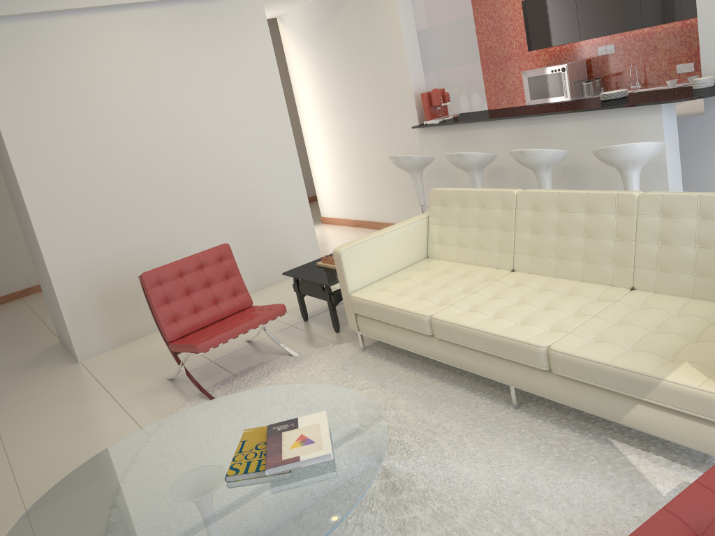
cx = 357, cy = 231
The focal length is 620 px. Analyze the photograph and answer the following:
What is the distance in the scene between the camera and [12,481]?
3486 millimetres

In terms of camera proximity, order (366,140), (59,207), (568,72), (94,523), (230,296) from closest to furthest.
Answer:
(94,523)
(230,296)
(59,207)
(366,140)
(568,72)

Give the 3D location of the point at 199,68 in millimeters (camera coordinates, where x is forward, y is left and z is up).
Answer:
(5570, 1425, 1467)

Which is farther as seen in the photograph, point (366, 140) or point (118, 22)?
point (366, 140)

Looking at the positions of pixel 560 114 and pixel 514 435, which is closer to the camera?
pixel 514 435

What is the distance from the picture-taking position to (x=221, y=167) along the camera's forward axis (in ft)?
18.9

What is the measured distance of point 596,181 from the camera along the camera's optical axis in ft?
16.2

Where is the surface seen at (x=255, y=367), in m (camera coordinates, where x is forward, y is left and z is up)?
(4.31, 0.71, -0.95)

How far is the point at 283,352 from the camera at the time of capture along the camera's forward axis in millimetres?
4482

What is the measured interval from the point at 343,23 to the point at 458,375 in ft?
15.2

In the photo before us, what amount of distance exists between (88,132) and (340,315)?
8.37 feet

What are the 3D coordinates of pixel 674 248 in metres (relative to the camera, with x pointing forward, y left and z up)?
(3.01, -1.54, -0.08)

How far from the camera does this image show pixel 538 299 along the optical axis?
332 cm

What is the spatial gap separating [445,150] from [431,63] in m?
1.10

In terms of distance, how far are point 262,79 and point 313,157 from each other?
237 centimetres

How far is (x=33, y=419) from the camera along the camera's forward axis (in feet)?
13.9

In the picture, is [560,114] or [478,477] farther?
[560,114]

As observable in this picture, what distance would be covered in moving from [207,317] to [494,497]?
248 cm

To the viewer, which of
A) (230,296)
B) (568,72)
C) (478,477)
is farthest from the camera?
(568,72)

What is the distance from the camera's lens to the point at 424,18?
6.57 meters

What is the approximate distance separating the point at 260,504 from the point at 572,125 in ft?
12.8

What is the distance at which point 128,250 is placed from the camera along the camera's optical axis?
5.32m

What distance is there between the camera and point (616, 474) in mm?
2531
